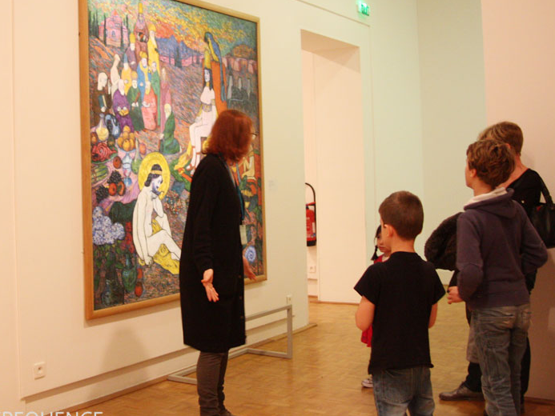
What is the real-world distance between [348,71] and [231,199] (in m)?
4.76

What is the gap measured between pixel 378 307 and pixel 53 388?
2.35 meters

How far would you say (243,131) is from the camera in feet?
10.6

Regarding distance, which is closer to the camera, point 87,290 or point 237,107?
point 87,290

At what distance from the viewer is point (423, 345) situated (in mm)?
2281

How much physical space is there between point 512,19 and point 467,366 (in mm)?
2427

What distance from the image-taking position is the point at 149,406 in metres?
3.89

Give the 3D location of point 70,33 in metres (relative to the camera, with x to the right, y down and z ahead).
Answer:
(-1.28, -1.08, 3.91)

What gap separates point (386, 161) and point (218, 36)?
3.50m

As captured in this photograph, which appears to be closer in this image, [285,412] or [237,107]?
[285,412]

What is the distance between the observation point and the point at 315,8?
6.49 meters

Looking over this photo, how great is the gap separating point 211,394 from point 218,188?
1039mm

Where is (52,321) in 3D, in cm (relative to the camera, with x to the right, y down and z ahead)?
(-133, 67, 376)

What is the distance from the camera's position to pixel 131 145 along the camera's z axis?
4.25 m

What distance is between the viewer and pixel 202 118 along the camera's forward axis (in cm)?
486

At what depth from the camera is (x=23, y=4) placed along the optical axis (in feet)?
12.0

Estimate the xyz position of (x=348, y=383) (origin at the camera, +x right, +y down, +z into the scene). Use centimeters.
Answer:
(48, 117, 420)

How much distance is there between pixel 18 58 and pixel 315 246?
503cm

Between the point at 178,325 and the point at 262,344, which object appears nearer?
the point at 178,325

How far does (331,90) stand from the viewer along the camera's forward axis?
765 centimetres

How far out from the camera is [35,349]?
3661mm

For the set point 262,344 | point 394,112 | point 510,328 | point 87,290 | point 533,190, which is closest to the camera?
point 510,328

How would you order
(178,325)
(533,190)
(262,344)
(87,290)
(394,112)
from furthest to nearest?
1. (394,112)
2. (262,344)
3. (178,325)
4. (87,290)
5. (533,190)
